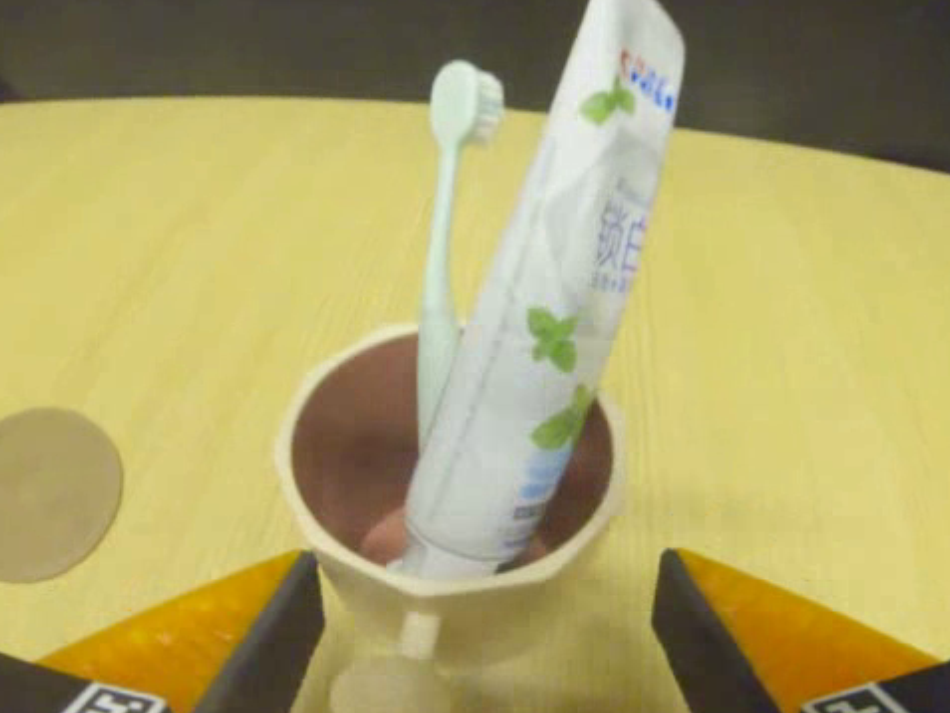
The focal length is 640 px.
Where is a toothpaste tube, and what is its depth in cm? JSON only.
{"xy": [548, 309], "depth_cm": 11.4}
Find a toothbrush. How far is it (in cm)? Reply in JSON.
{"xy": [469, 100], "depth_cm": 15.0}
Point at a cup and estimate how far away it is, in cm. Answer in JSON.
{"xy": [459, 622], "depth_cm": 11.6}
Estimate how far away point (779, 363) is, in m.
0.277
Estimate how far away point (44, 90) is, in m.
0.475
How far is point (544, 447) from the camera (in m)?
0.117
